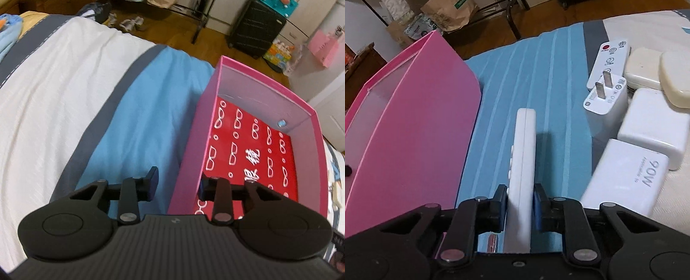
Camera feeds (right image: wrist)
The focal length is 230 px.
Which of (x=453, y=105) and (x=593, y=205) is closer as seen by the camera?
(x=593, y=205)

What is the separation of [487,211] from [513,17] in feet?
5.19

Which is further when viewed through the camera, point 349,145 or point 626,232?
point 349,145

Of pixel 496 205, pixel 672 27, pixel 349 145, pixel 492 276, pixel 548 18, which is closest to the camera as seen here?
pixel 492 276

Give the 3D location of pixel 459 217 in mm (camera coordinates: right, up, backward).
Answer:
(-22, -29, -79)

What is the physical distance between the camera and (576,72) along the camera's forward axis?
0.809 ft

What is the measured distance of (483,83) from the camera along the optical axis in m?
0.32

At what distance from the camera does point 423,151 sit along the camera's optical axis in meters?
0.20

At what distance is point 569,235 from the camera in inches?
2.68

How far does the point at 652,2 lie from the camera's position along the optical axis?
2.989 ft

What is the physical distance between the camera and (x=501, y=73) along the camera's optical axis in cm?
32.2

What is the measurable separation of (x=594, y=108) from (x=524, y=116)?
54 mm

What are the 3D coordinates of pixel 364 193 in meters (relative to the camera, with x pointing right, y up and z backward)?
(-0.112, -0.040, -0.134)

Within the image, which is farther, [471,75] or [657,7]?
[657,7]

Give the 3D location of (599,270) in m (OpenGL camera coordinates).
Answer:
(0.022, -0.035, -0.051)

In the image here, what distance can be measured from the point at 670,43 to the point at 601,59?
0.09m

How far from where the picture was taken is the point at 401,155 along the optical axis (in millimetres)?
173

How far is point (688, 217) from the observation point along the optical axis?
11.8cm

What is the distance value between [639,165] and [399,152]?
186 millimetres

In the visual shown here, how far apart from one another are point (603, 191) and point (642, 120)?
0.06 metres

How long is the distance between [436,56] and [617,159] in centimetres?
20.9

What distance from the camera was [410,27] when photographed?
4.205 ft

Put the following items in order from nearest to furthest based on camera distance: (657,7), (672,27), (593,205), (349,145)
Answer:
(593,205), (672,27), (349,145), (657,7)
